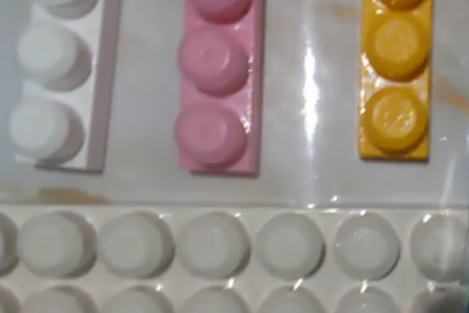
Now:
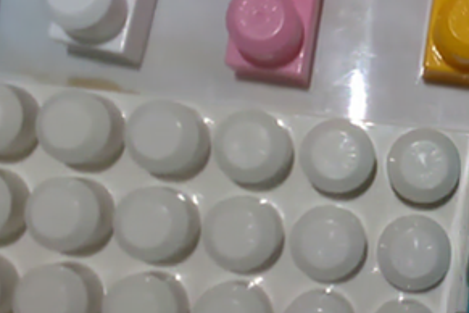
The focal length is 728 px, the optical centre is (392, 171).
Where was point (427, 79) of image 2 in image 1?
[366, 159]
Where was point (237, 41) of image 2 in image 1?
[188, 151]
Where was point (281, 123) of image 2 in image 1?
[236, 215]
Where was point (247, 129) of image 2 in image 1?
[206, 234]
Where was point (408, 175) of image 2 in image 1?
[353, 256]
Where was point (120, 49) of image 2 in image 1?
[82, 165]
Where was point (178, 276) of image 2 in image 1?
out of view
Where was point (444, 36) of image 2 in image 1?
[371, 130]
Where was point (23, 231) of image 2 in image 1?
out of view
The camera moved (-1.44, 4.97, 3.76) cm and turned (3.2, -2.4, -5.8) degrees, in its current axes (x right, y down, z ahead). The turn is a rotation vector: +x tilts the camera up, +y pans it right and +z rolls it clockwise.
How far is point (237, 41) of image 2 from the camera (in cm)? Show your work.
Match in image 1: (188, 151)
Lens distortion: small
Without the rotation = (188, 151) rotated by (-3.2, 2.4, 5.8) degrees = (222, 173)
Parallax in y = 173 - 41 = 132 px
Pixels from centre = 173 - 171 = 2 px
Depth = (focal length × move down - pixels from centre × move ahead) / parallax = (728 × 4.97 - 2 × 3.76) / 132 = (3618.16 - 7.52) / 132 = 3610.64 / 132 = 27.4 cm
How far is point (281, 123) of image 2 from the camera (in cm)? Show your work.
Match in image 1: (236, 215)
Lens distortion: small
Without the rotation = (236, 215) rotated by (-3.2, 2.4, 5.8) degrees = (261, 241)
Parallax in y = 241 - 123 = 118 px
Pixels from centre = 241 - 171 = 70 px
Depth = (focal length × move down - pixels from centre × move ahead) / parallax = (728 × 4.97 - 70 × 3.76) / 118 = (3618.16 - 263.2) / 118 = 3354.96 / 118 = 28.4 cm
